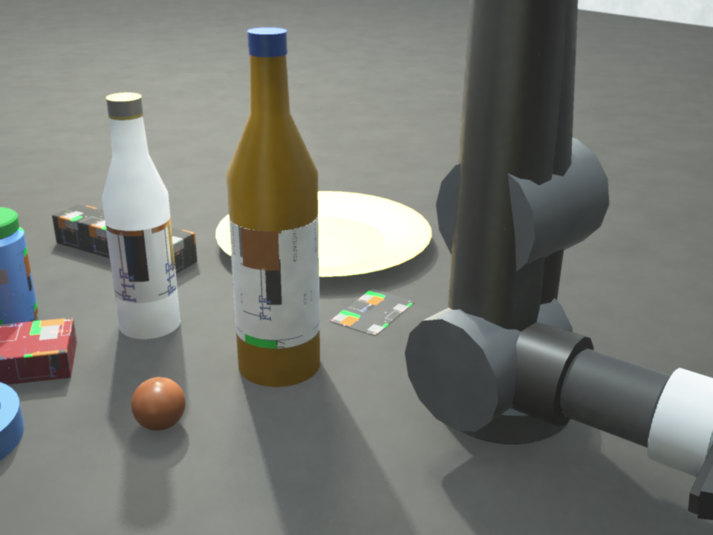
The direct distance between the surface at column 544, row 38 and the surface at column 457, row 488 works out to 33 cm.
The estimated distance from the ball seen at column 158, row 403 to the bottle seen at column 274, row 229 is 17 cm.
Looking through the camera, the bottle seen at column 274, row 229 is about 64 cm away.
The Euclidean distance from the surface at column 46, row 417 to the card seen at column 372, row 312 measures 33 cm.
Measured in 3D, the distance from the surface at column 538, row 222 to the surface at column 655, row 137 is 99 cm.
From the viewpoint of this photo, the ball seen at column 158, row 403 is 63 cm away.
